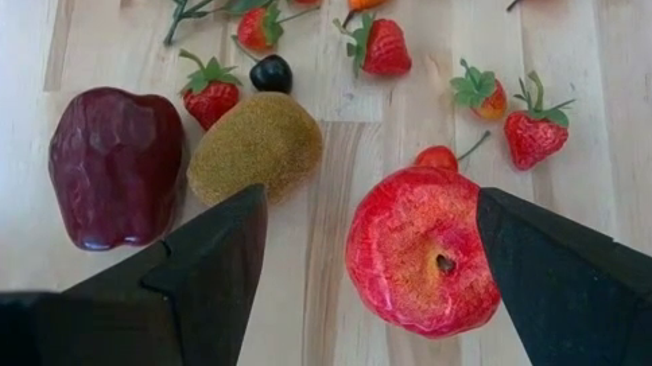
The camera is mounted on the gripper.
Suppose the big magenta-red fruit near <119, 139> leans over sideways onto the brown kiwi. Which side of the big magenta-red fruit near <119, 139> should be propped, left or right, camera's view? right
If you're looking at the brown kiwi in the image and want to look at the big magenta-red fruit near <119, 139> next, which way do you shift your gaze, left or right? left
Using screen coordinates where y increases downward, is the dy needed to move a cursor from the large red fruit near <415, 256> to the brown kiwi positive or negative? negative
